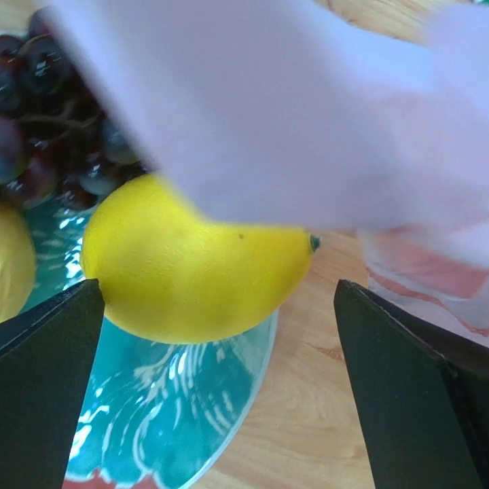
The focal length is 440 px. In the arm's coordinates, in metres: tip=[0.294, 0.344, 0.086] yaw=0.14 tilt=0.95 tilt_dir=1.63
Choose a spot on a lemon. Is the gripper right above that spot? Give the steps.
Lemon: at (190, 269)
Spot straight below the gripper: (219, 293)
Offset right in the image: about -0.010 m
Offset up in the image: about 0.008 m
Image right, in the arm's axes = (cos(yaw), sin(yaw)) = (cos(0.14), sin(0.14)) = (0.990, 0.140)
Image up, in the arm's axes = (-sin(yaw), cos(yaw)) = (-0.140, 0.990)
Move = offset right * image right + offset up * image up = -0.010 * (0.990, 0.140) + 0.008 * (-0.140, 0.990) = (-0.011, 0.007) m
Goal = tip + move = (0.294, 0.344) + (-0.011, 0.007) = (0.283, 0.351) m
Length of the move = sqrt((-0.011)^2 + 0.007^2) = 0.013 m
Lined up (within 0.02 m)? 0.013 < 0.02, so yes
